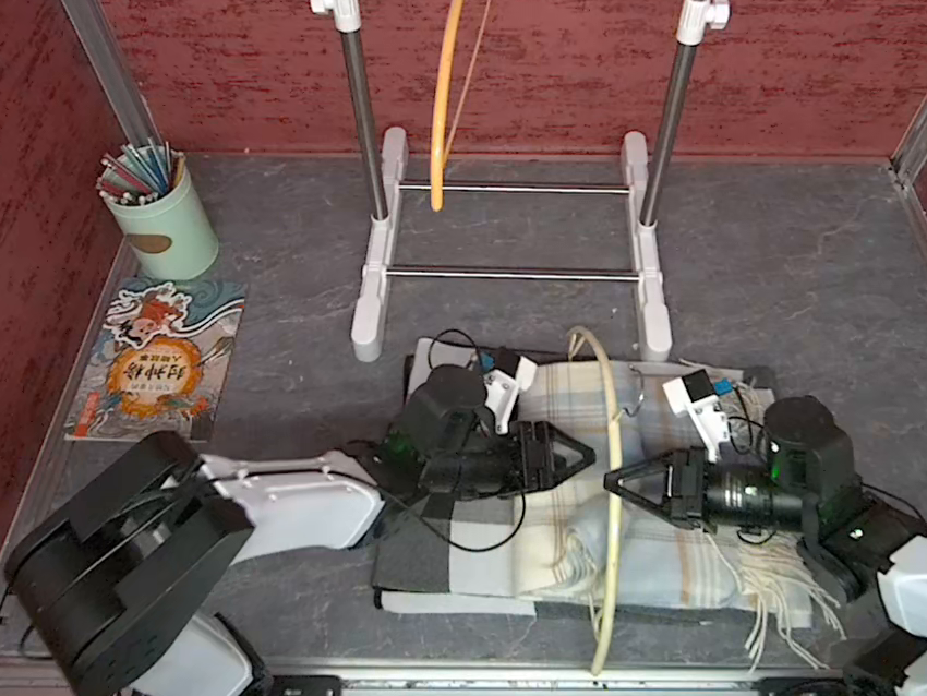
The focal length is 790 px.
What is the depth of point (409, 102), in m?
1.180
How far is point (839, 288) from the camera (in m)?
1.087
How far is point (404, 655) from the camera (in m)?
0.798
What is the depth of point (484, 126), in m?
1.229
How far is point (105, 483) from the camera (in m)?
0.479
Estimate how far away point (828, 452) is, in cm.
63.2
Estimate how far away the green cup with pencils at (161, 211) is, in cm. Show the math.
Opposite edges: (128, 145), (194, 277)
Physical size ≈ 19.3 cm
Size in pixels = √((194 − 128)² + (277 − 145)²) = 148 px
Distance = focal length × physical size ÷ size in pixels = 790 × 19.3 ÷ 148 = 103.0 cm
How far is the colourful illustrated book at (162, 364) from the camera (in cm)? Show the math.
Opposite edges: (99, 347), (224, 381)
Physical size ≈ 16.8 cm
Size in pixels = √((224 − 99)² + (381 − 347)²) = 130 px
Distance = focal length × physical size ÷ size in pixels = 790 × 16.8 ÷ 130 = 102.1 cm
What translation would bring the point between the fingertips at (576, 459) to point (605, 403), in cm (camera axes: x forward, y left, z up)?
-1.4, -2.9, 6.3
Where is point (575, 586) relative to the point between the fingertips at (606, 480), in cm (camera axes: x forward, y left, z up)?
0.7, 3.1, -10.8
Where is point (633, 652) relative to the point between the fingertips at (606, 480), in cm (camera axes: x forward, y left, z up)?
1.5, -2.9, -17.9
